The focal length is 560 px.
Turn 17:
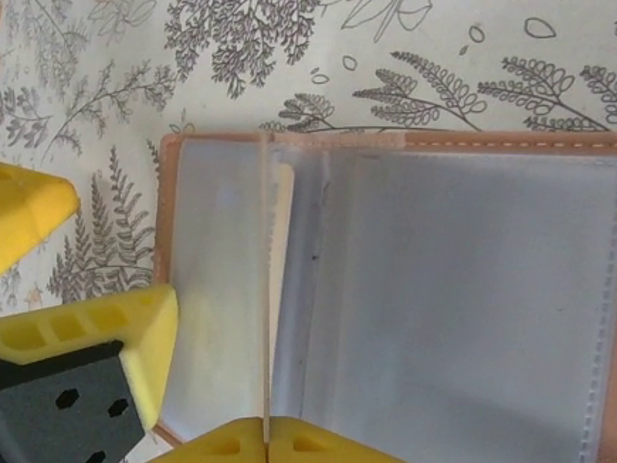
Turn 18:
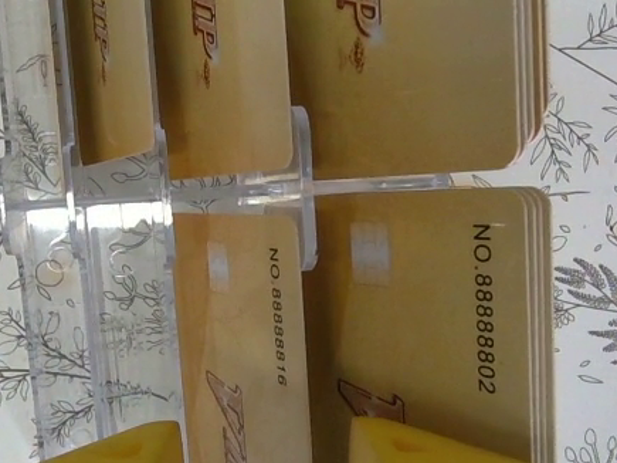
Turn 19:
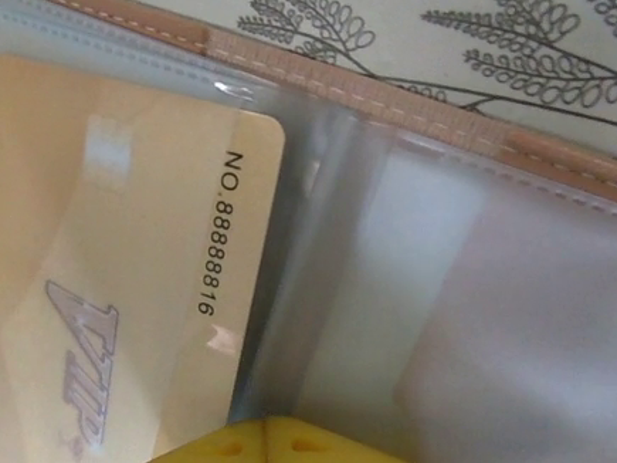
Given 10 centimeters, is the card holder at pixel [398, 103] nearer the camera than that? Yes.
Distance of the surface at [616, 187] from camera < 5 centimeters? No.
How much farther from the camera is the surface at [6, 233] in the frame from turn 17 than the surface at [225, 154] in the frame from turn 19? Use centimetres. 13.1 centimeters.
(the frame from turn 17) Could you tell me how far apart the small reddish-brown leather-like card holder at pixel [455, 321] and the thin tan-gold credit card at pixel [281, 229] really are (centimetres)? 5.2 centimeters.
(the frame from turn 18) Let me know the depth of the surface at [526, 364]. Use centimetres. 7.7 centimeters.
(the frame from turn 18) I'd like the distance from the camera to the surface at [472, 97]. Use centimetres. 7.9 centimeters.
